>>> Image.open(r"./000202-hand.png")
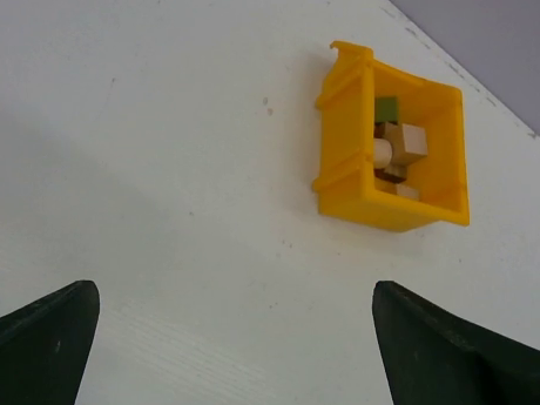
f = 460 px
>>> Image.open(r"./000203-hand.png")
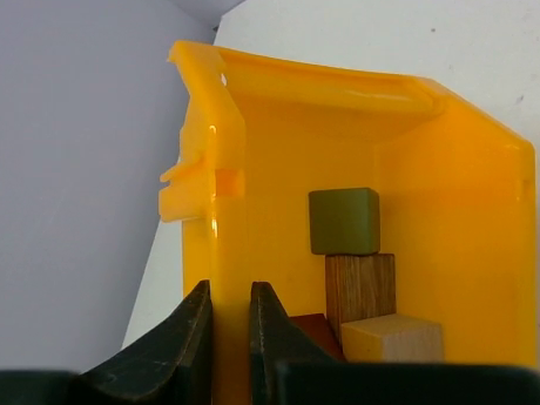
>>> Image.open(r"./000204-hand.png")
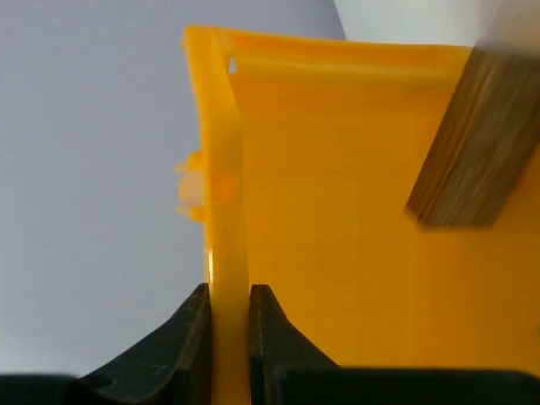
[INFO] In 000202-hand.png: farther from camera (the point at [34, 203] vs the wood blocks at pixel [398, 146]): wood blocks at pixel [398, 146]
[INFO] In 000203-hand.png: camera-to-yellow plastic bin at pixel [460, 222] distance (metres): 0.20
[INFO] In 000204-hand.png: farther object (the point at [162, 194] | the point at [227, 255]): point at [162, 194]
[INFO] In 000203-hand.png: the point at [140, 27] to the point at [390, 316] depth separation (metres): 0.42
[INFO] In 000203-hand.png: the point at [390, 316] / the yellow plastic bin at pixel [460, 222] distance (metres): 0.06
